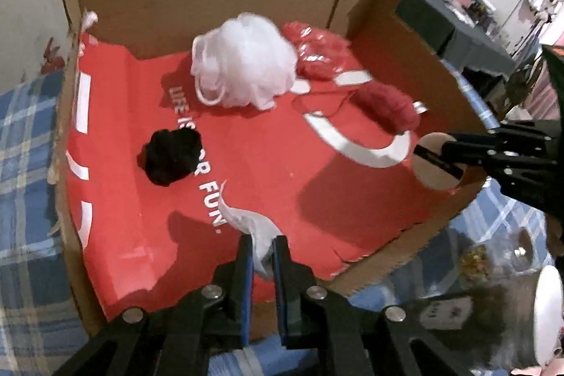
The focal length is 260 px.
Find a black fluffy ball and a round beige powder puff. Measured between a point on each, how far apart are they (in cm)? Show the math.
Black fluffy ball: at (171, 157), depth: about 15.6 cm
Round beige powder puff: at (436, 161), depth: about 19.0 cm
Offset in the image plane: about 21.2 cm
Depth offset = 19.0 - 15.6 = 3.4 cm
Total distance = sqrt(offset in the image plane^2 + depth offset^2) = sqrt(21.2^2 + 3.4^2) = 21.5 cm
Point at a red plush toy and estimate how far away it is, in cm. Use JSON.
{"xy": [387, 105], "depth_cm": 23.5}
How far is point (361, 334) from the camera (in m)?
0.06
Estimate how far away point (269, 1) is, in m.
0.23
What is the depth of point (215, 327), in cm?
6.7
